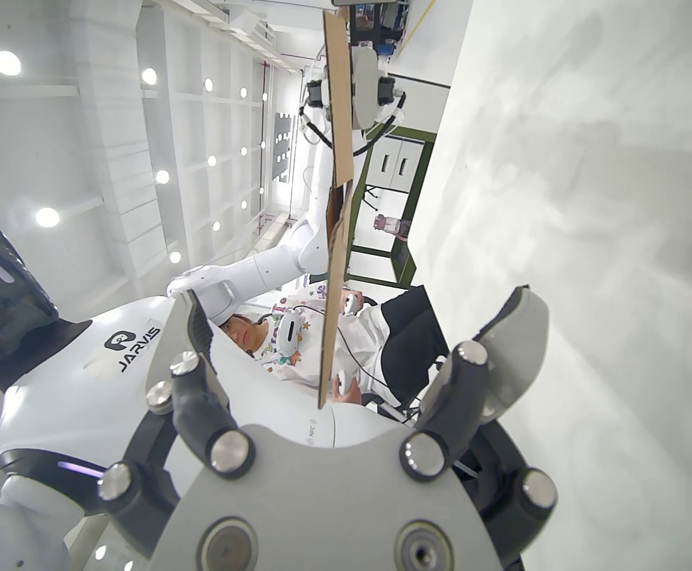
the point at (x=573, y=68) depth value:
22 cm
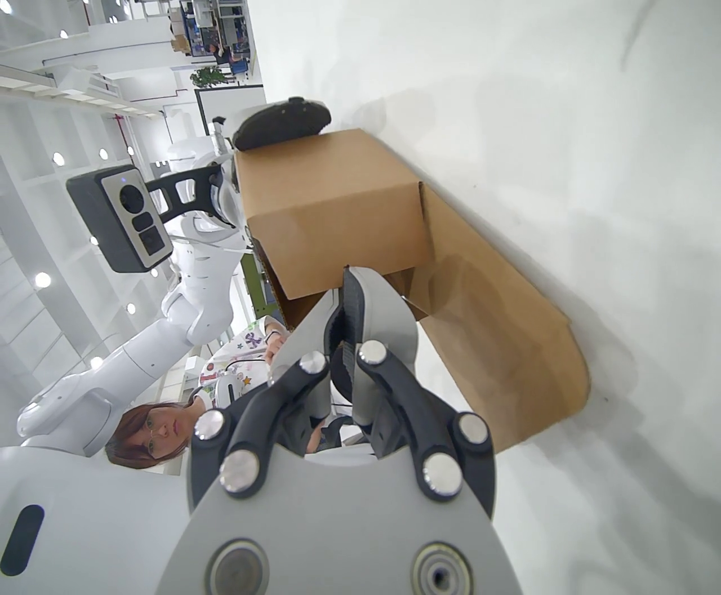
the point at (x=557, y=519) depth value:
9 cm
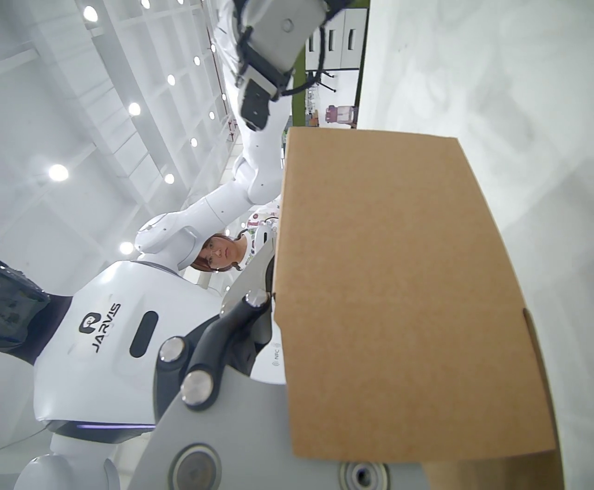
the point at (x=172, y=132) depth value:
515 cm
